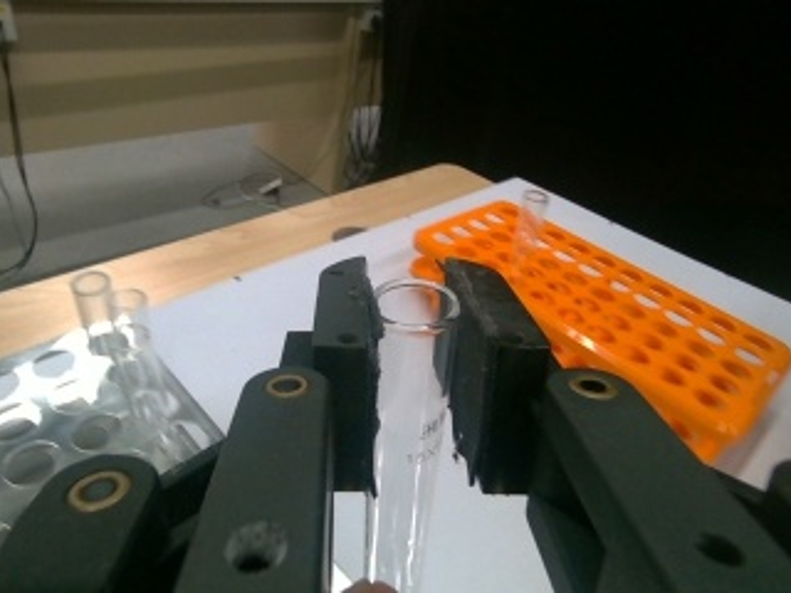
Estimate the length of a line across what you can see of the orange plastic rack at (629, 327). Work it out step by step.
Real size ≈ 24.4 cm
Edges: (455, 215), (760, 412)
Size in the image = √((760 - 455)² + (412 - 215)²) = 363 px
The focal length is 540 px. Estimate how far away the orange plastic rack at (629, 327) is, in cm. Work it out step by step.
Depth = focal length × real size / size in the image = 540 × 24.4 / 363 = 36.3 cm
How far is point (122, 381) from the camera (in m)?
0.228
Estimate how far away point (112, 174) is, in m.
2.046
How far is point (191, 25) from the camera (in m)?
1.437
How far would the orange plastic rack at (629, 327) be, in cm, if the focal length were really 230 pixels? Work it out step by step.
Depth = focal length × real size / size in the image = 230 × 24.4 / 363 = 15.5 cm
